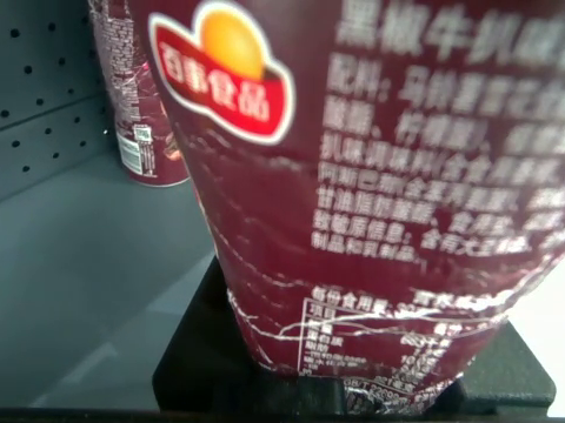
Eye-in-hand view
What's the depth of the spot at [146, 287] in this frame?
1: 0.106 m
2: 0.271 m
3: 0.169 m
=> 2
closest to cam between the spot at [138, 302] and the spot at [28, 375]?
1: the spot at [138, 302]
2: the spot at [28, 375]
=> 2
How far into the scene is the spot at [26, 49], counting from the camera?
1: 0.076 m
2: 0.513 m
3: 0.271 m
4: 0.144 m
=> 3
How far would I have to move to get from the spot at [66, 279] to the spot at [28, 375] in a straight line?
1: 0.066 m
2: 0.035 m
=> 1
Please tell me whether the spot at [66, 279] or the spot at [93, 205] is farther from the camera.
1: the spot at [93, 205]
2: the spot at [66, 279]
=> 1
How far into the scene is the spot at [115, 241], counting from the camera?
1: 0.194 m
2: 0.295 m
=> 2
